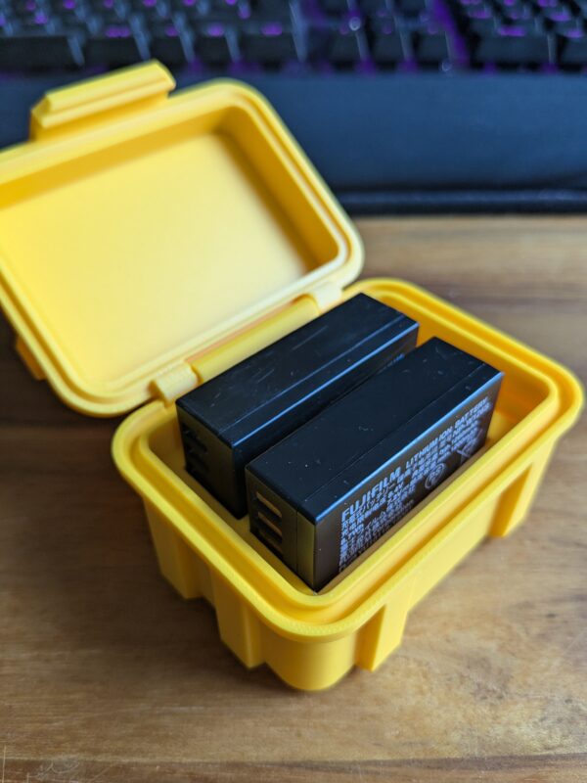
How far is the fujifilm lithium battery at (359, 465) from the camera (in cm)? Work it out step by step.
Edges: (264, 546), (477, 359)
Physical size ≈ 5.2 cm
Size in the image = √((477 − 264)² + (546 − 359)²) = 283 px
Focal length ≈ 610 px
Depth = focal length × physical size ÷ size in the image = 610 × 5.2 ÷ 283 = 11.2 cm
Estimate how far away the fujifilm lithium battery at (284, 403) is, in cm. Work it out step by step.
Edges: (194, 479), (375, 299)
Physical size ≈ 5.1 cm
Size in the image = √((375 − 194)² + (479 − 299)²) = 255 px
Depth = focal length × physical size ÷ size in the image = 610 × 5.1 ÷ 255 = 12.2 cm
